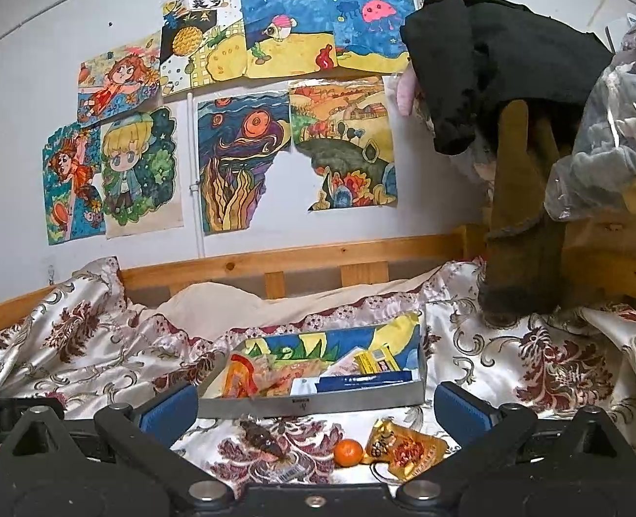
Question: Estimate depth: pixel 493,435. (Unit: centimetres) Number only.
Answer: 7.0

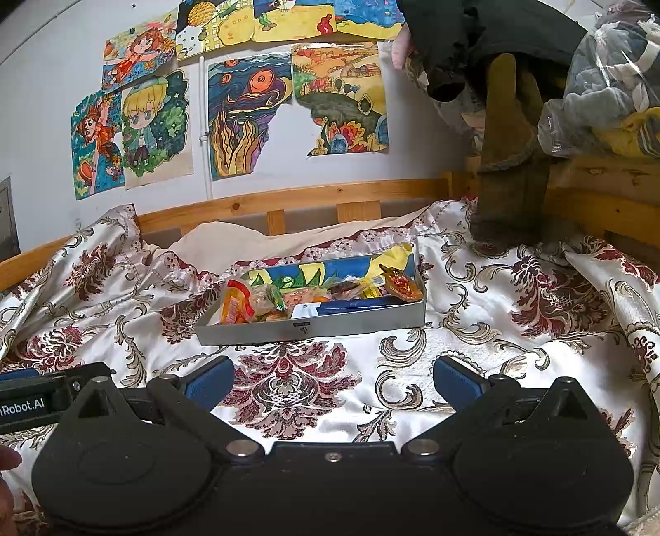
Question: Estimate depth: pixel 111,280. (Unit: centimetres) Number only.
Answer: 54.8

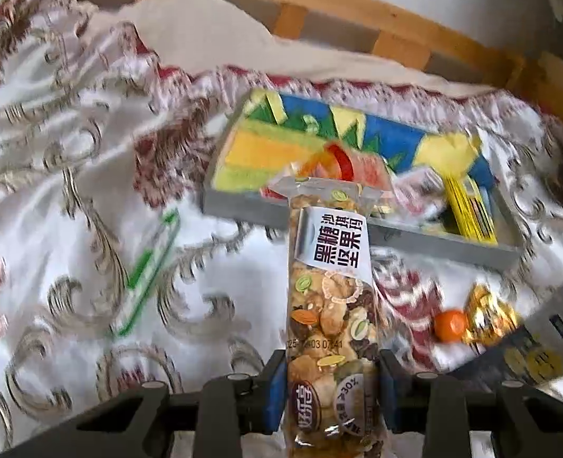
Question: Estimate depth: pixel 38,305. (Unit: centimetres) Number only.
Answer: 22.2

